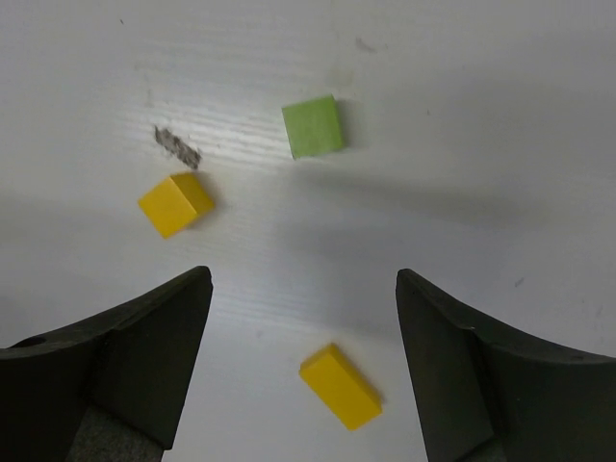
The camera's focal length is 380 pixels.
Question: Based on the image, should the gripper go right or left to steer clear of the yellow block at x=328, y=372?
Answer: Left.

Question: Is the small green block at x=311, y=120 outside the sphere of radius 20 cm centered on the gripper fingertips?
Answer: Nope.

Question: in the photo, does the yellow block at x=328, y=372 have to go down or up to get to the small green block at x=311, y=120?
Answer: Up.

